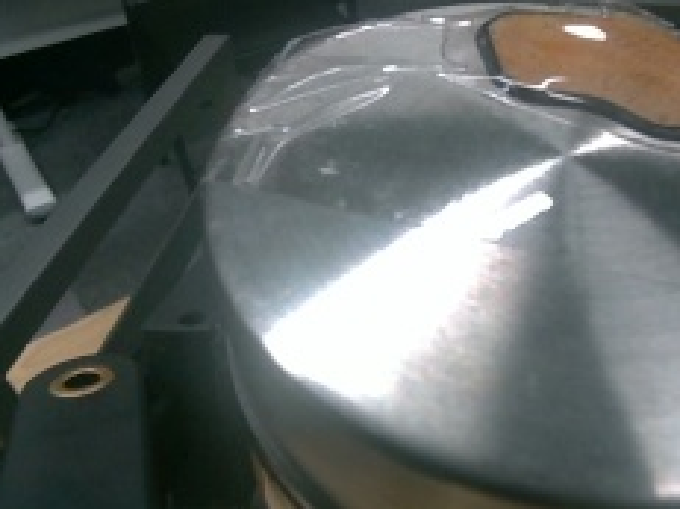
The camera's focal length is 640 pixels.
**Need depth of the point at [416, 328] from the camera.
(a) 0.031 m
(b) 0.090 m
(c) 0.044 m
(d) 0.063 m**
(d)

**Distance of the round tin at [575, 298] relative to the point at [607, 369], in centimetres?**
0.8 cm

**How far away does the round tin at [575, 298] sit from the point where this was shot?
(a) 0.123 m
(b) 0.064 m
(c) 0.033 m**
(b)

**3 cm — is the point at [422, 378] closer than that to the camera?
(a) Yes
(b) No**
(b)

